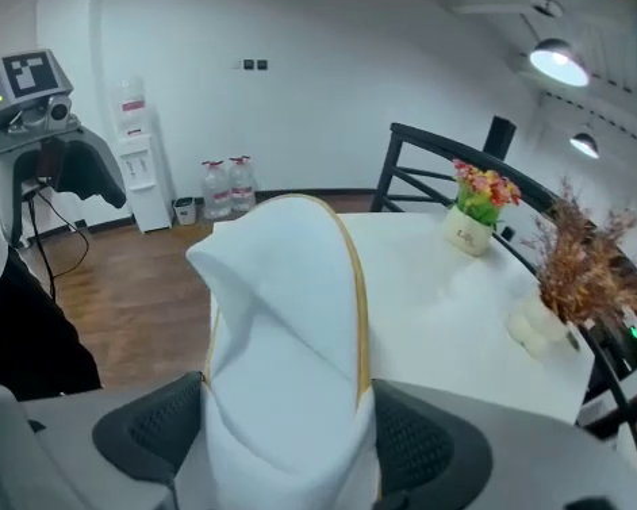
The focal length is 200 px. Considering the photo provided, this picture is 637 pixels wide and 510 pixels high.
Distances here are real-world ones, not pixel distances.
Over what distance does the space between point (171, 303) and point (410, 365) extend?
133.5 centimetres

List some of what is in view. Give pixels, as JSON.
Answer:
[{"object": "slipper", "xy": [284, 291]}]

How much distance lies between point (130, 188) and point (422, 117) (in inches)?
141.38

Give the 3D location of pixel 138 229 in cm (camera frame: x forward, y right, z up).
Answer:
(158.6, -178.0, 30.8)

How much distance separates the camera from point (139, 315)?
918 mm

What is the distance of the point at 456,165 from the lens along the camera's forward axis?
470 millimetres

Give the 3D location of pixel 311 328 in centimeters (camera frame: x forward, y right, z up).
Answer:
(10.6, -0.3, -3.9)

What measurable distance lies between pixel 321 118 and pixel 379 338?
8.193ft

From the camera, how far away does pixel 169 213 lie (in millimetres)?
1691

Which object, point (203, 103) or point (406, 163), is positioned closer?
point (203, 103)

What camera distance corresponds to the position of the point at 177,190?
6.232ft

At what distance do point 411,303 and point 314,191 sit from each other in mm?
2528

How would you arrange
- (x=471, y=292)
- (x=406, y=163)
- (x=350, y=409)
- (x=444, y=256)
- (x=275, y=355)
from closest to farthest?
1. (x=350, y=409)
2. (x=275, y=355)
3. (x=471, y=292)
4. (x=444, y=256)
5. (x=406, y=163)

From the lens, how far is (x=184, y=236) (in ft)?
5.263

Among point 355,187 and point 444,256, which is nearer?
point 444,256

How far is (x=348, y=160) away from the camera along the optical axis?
101.57 inches

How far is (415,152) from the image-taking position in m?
2.790

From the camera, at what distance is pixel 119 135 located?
1098 millimetres
